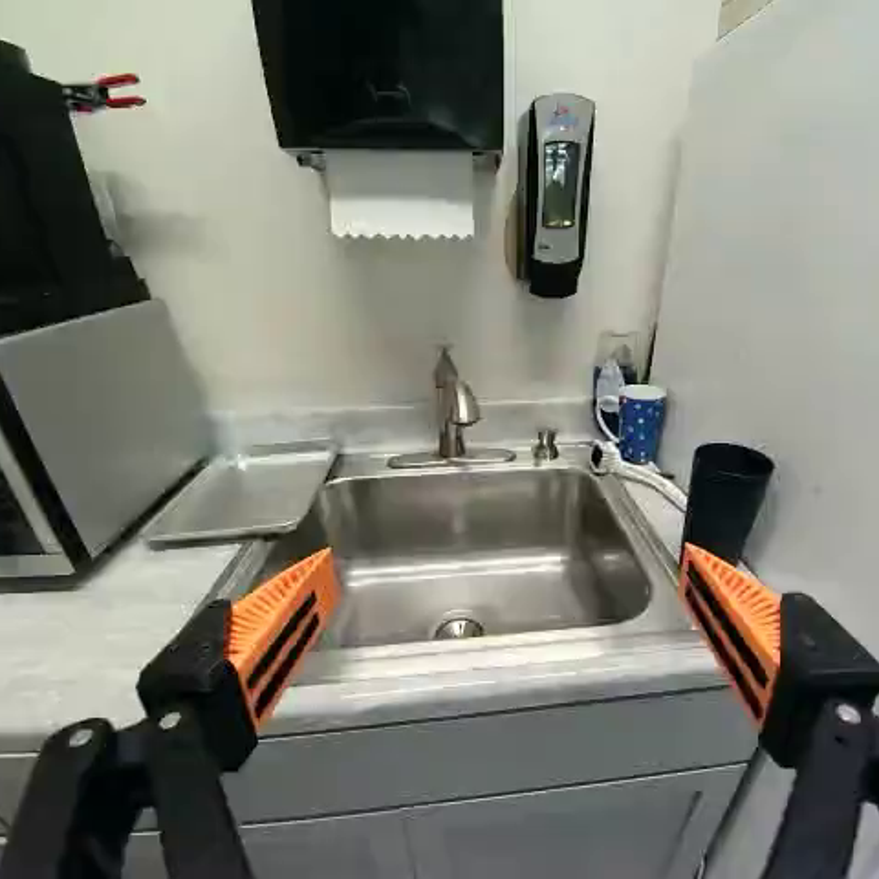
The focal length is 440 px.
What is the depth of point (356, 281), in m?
0.83
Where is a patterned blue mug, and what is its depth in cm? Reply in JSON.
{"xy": [640, 403], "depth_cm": 80.6}
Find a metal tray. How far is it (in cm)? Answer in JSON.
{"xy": [253, 493], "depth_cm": 77.9}
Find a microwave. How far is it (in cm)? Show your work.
Location: (50, 434)
Edges: (25, 333), (69, 572)
Span in the image = sqrt((69 - 25)^2 + (572 - 333)^2) = 243 px
True span: about 29.9 cm
Distance from the camera = focal length * true span / span in the image = 440 * 29.9 / 243 = 54.1 cm
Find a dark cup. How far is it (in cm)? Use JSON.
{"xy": [729, 475], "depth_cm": 49.5}
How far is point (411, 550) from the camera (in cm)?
90.0
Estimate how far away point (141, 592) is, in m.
0.57
